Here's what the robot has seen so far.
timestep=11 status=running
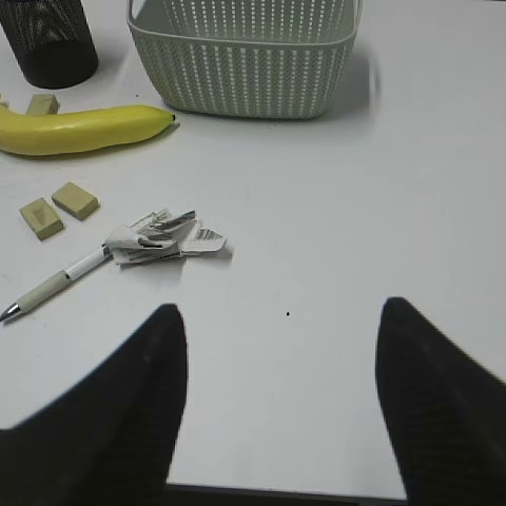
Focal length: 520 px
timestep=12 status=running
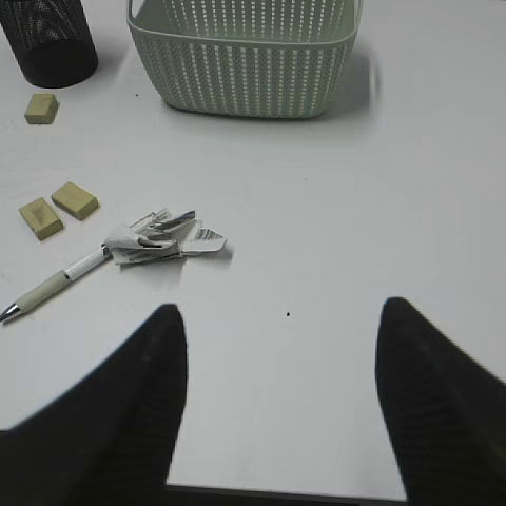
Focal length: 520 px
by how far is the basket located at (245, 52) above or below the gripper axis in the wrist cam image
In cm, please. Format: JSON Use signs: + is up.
{"up_cm": 3}
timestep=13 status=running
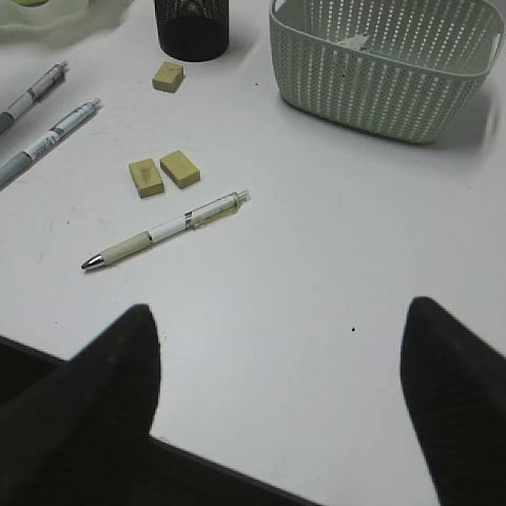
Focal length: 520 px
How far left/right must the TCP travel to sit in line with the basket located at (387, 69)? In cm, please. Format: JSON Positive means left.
{"left_cm": -9}
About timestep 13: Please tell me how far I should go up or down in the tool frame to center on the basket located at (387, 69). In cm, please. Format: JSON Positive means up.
{"up_cm": 2}
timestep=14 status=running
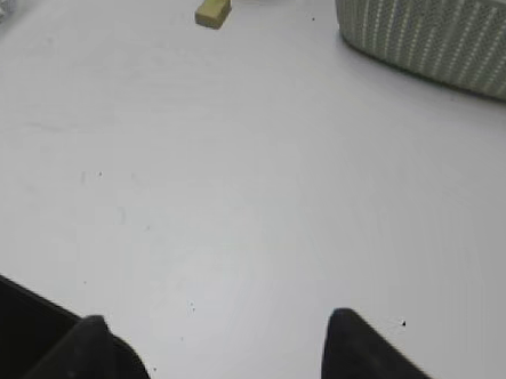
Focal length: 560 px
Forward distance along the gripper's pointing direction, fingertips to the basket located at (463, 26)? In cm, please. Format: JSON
{"answer_cm": 32}
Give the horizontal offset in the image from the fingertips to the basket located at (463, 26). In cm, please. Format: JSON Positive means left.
{"left_cm": -18}
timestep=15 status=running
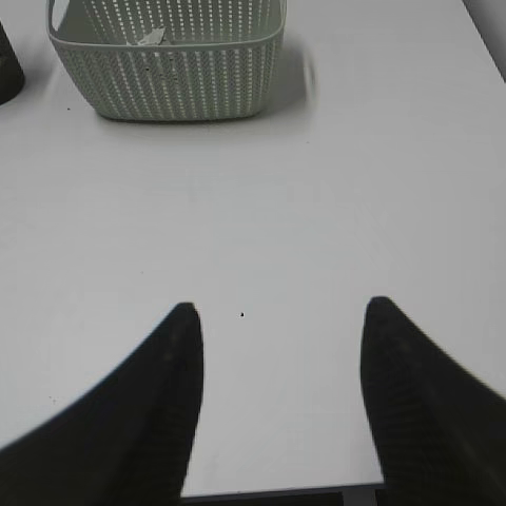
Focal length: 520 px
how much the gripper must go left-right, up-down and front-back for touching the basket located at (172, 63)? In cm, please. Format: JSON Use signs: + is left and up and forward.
{"left_cm": 9, "up_cm": 2, "forward_cm": 36}
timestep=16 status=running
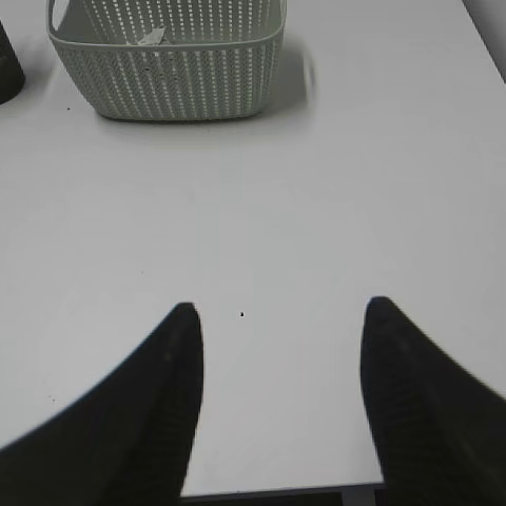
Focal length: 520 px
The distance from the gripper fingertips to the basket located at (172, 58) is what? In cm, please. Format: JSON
{"answer_cm": 37}
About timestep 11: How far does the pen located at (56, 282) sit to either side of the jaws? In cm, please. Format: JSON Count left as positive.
{"left_cm": 16}
